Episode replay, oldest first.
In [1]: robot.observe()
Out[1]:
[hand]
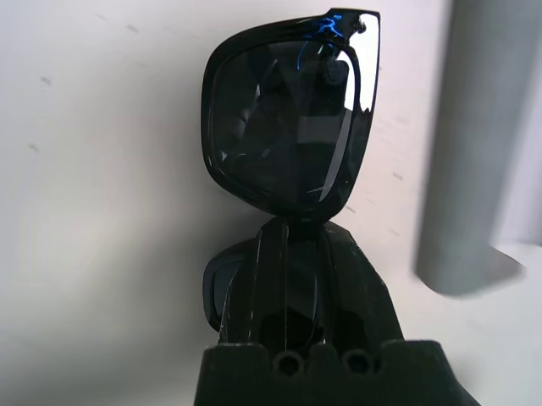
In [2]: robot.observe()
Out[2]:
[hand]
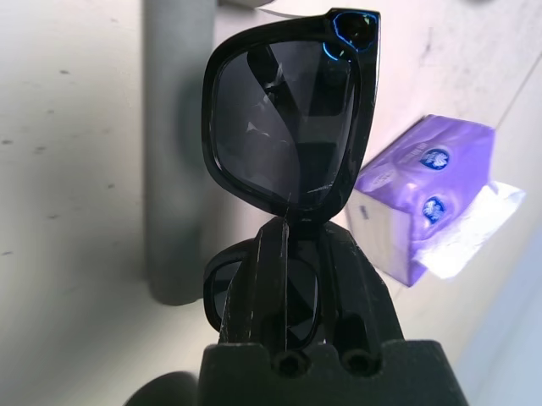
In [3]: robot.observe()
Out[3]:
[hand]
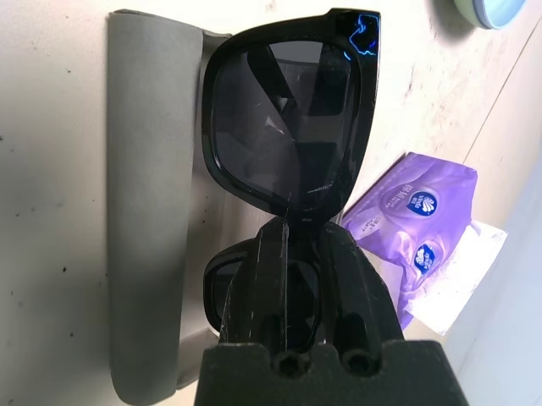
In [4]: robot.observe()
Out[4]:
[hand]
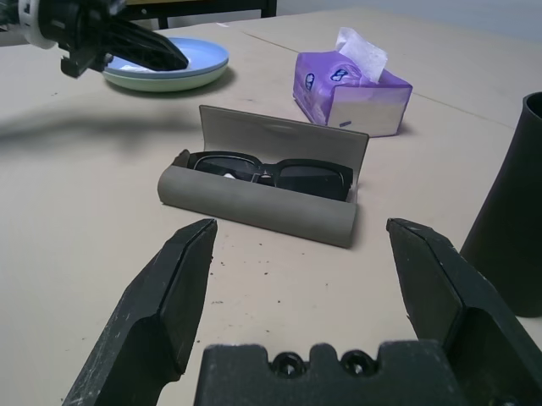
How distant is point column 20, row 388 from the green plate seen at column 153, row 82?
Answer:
Approx. 36.0 centimetres.
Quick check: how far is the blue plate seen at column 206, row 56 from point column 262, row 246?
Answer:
Approx. 40.9 centimetres.
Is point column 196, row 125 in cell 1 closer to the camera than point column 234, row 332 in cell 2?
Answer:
No.
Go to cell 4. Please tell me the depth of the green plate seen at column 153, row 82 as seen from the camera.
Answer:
Approx. 42.2 centimetres.
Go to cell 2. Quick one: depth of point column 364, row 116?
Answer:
Approx. 10.4 centimetres.
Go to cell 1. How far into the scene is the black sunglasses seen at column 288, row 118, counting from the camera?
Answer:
Approx. 10.6 centimetres.
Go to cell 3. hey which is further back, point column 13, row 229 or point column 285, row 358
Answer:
Point column 13, row 229.
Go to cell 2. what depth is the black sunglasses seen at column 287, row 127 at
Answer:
Approx. 11.1 centimetres.
